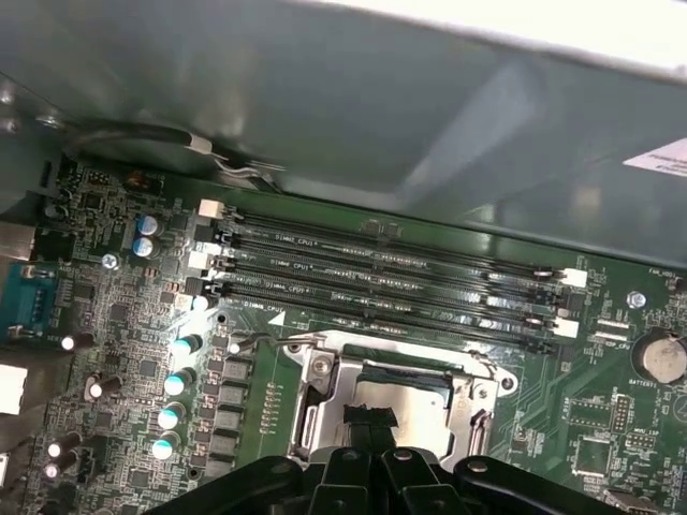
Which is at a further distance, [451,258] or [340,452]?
[451,258]

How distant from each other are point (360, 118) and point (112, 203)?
134mm

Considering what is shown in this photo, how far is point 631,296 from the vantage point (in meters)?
0.190

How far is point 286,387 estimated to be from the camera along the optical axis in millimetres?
182

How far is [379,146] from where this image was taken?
0.363 ft

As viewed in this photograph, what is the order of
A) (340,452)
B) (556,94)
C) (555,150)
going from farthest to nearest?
(340,452), (555,150), (556,94)

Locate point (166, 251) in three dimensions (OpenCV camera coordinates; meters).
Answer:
(-0.075, -0.005, 0.181)

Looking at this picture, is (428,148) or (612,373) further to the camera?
(612,373)

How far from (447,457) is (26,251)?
7.21 inches

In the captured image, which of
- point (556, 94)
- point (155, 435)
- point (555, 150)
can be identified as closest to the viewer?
point (556, 94)

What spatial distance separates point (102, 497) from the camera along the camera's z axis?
17.7cm

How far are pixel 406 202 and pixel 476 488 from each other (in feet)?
0.339

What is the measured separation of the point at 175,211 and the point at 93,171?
0.038 metres

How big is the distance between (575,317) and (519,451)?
6.5cm

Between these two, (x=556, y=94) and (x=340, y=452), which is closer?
(x=556, y=94)

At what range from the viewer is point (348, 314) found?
18.3 cm

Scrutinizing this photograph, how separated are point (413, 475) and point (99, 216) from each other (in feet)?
0.526

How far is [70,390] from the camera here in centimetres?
17.7

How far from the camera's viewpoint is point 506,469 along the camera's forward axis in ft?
0.351

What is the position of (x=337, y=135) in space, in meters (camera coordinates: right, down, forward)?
(-0.001, -0.033, 0.109)

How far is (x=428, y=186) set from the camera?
0.138 metres

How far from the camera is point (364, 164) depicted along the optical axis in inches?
5.22

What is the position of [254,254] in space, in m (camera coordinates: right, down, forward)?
(-0.038, -0.003, 0.180)
